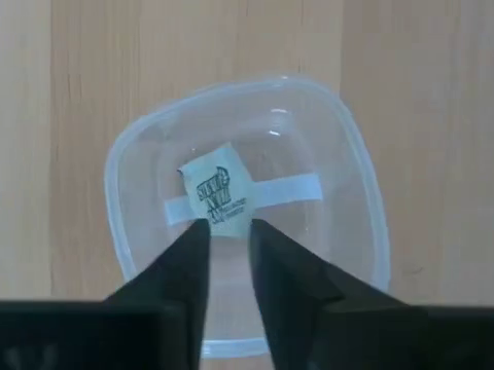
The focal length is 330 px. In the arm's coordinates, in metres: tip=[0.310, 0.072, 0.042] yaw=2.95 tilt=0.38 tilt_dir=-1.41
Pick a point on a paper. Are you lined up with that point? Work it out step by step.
Paper: at (219, 183)
Spot straight below the gripper: (235, 224)
Error right in the picture ≈ -0.007 m
Error up in the picture ≈ 0.019 m
Picture right, in the arm's axes = (cos(yaw), sin(yaw)) = (cos(2.95), sin(2.95)) = (-0.982, 0.190)
Picture up, in the arm's axes = (-sin(yaw), cos(yaw)) = (-0.190, -0.982)
Move = error right × picture right + error up × picture up = -0.007 × (-0.982, 0.190) + 0.019 × (-0.190, -0.982) = (0.003, -0.020) m
New position = tip + move = (0.310, 0.072) + (0.003, -0.020) = (0.313, 0.052) m
Distance to move = √(0.003² + (-0.020)²) = 0.02022 m
Lined up (within 0.02 m)? 0.02022 ≥ 0.02, so no
